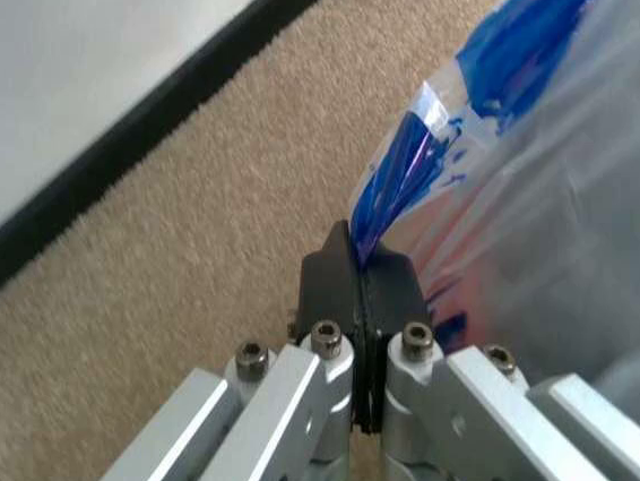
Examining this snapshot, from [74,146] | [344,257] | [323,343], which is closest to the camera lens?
[323,343]

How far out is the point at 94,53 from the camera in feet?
1.020

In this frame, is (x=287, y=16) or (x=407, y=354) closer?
(x=407, y=354)

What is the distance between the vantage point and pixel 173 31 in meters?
0.349

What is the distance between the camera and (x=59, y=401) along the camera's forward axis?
354 mm

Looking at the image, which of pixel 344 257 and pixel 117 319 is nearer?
pixel 344 257

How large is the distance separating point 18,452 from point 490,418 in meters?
0.438

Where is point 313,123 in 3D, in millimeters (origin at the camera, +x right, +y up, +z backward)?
(-7, 98, -413)

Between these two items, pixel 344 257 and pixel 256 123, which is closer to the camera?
pixel 344 257

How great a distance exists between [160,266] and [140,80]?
138 millimetres

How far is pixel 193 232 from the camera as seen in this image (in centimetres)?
38.7

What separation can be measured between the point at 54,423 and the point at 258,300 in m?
0.211

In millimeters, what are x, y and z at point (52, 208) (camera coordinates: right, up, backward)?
(-269, 24, -368)

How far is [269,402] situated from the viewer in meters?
0.072

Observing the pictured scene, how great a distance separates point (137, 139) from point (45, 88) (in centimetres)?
9.4

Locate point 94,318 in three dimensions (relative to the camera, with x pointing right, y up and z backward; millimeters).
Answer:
(-229, -59, -371)

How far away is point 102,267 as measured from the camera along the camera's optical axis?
0.382 metres

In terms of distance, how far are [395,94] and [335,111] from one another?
0.070m

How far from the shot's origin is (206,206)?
15.49 inches

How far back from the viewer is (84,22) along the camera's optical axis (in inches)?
11.45

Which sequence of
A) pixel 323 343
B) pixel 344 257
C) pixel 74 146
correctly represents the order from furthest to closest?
pixel 74 146 > pixel 344 257 > pixel 323 343

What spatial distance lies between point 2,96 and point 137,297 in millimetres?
166

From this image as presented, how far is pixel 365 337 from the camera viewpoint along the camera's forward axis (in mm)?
103
